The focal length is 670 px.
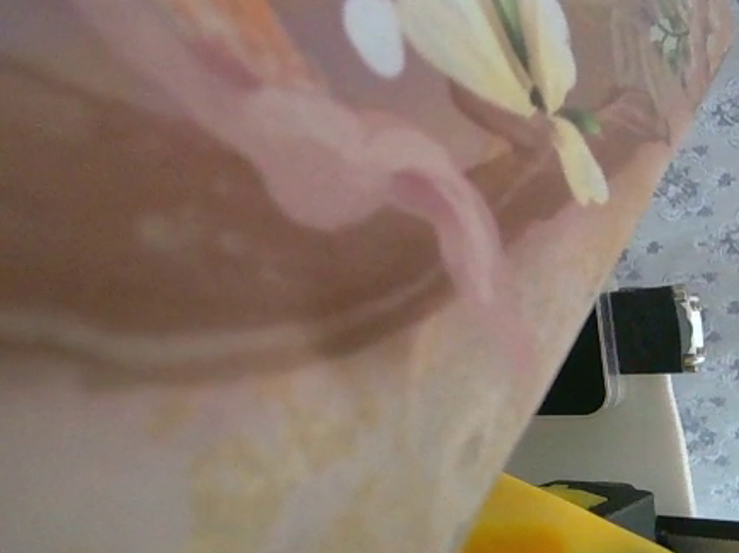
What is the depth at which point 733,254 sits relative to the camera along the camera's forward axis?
60.0 cm

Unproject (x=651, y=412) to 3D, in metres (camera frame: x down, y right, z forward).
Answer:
(0.036, 0.074, 0.178)

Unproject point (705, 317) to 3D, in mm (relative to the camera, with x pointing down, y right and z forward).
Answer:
(38, 316, 627)

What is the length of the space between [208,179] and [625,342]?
0.154 meters

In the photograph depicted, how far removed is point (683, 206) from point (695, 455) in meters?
0.234

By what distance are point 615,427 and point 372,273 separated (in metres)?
0.144

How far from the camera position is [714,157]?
596mm

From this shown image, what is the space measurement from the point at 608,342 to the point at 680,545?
0.050m

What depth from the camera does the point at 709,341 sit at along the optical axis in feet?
2.022

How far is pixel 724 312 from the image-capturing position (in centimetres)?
60.8

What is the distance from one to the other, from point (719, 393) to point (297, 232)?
2.174 feet

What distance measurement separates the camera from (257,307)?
51 millimetres

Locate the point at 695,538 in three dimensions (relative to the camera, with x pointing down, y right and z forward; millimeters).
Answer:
(61, 76, 157)

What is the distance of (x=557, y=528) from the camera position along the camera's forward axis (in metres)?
0.070

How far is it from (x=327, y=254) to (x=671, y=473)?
6.01 inches

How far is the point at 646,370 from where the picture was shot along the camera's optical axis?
0.177m

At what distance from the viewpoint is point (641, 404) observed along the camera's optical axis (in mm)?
179

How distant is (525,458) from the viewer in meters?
0.187
